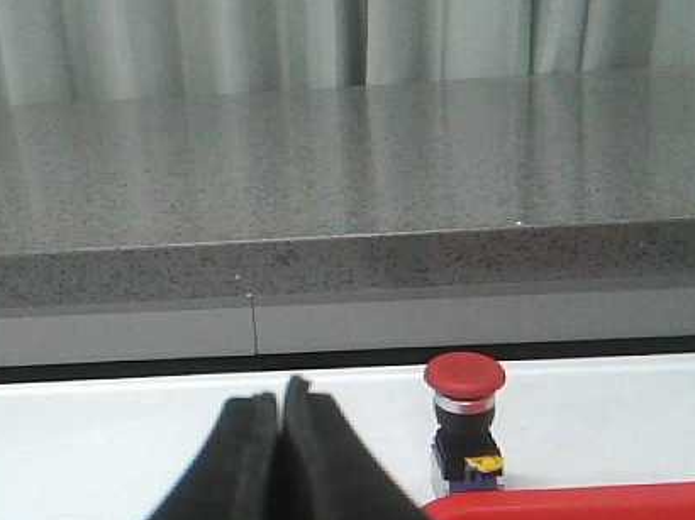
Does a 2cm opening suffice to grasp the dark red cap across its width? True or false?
False
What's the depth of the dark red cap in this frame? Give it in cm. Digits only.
40.0
